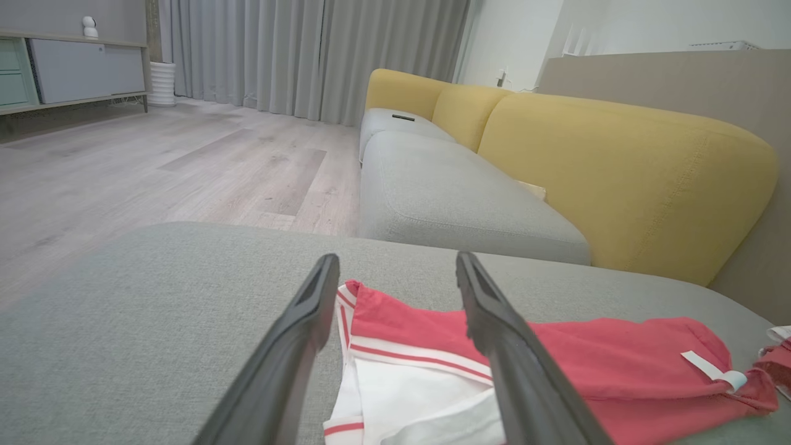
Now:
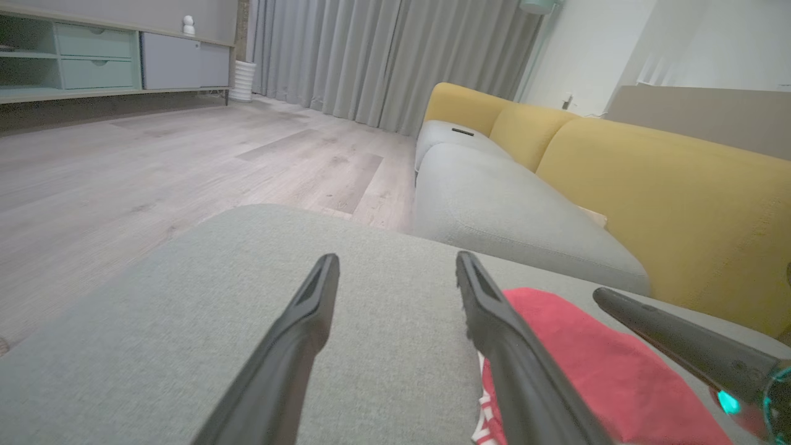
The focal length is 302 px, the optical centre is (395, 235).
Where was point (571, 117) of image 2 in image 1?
[506, 93]
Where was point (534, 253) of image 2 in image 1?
[477, 235]
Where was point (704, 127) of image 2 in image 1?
[625, 92]
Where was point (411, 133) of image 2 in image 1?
[354, 123]
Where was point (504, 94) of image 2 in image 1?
[442, 75]
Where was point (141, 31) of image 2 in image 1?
[28, 37]
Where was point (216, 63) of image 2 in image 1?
[127, 66]
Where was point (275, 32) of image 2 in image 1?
[193, 27]
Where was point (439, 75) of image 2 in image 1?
[375, 61]
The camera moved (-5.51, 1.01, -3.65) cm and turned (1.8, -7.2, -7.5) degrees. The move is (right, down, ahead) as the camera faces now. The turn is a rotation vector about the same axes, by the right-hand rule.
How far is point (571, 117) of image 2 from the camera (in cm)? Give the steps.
Match in image 1: (506, 93)
Lens distortion: small
Without the rotation = (506, 93) rotated by (-1.8, 7.2, 7.5) degrees = (568, 115)
Shift in x = 568 - 571 = -3 px, too small to triangulate
Depth by eye ≈ 157.8 cm
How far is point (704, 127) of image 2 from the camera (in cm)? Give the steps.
Match in image 1: (625, 92)
Lens distortion: too large to triangulate
Depth by eye ≈ 106.2 cm
